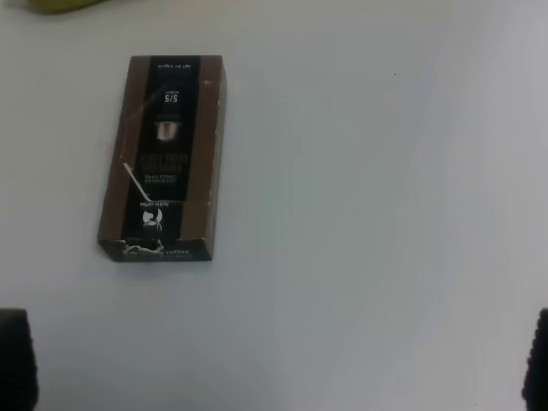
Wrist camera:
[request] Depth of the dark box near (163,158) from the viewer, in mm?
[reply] 391 mm
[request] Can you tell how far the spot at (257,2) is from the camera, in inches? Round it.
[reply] 20 in
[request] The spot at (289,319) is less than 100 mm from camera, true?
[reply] Nope
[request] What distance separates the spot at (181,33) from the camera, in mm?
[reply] 500 mm
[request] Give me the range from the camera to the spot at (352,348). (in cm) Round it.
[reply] 36 cm
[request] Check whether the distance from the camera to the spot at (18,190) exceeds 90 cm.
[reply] Nope
